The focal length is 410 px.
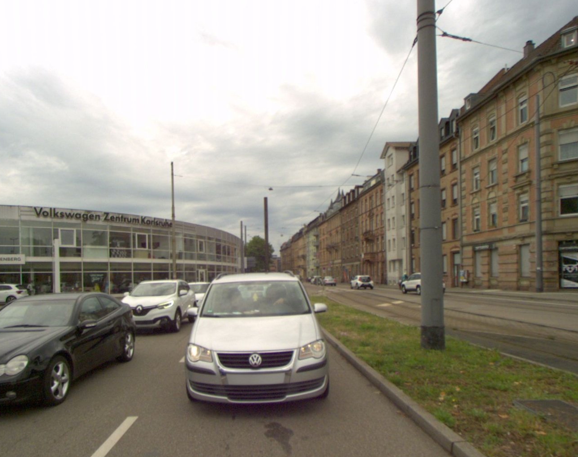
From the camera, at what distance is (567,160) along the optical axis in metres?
29.1

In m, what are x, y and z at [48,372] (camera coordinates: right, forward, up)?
(-3.04, 4.63, -1.80)

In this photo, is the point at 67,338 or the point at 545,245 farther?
the point at 545,245

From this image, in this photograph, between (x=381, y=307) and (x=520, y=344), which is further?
(x=381, y=307)

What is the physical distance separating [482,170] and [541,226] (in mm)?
9741

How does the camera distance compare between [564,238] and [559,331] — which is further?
[564,238]

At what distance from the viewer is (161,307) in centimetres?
1101

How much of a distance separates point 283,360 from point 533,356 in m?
6.37

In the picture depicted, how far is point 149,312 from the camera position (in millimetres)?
10769

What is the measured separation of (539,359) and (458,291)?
29018 millimetres

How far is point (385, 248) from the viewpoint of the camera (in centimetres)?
5956

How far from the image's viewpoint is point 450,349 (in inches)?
332

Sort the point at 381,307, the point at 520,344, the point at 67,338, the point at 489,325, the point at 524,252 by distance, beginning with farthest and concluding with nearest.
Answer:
1. the point at 524,252
2. the point at 381,307
3. the point at 489,325
4. the point at 520,344
5. the point at 67,338

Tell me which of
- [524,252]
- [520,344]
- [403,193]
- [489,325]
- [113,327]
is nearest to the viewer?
[113,327]

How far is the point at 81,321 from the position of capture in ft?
20.7

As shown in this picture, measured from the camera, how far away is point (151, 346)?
9.73 metres

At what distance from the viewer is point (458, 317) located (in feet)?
50.2

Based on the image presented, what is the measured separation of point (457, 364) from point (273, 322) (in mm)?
3517

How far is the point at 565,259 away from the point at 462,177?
10.7m

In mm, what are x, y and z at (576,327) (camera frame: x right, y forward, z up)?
(8211, 12509, -2954)

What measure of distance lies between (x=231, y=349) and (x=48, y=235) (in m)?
35.0

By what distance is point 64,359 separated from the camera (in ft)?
16.3

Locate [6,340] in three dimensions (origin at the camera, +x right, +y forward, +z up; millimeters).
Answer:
(-3879, 5039, -1523)
